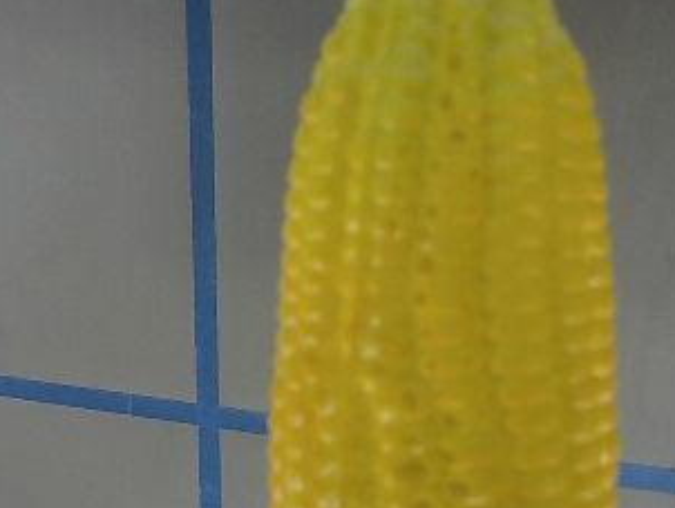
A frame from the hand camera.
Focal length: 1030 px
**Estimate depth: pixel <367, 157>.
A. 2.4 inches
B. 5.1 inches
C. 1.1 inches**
B.

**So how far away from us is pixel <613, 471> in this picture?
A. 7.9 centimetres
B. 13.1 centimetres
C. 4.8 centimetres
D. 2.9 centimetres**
B.

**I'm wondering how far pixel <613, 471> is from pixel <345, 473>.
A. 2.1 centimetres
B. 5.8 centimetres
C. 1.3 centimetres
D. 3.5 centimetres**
D.

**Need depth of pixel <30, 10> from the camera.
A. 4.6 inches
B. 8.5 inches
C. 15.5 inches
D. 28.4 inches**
C.

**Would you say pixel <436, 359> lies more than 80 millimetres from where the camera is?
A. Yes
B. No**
A.

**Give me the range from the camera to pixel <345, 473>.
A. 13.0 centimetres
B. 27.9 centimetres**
A.

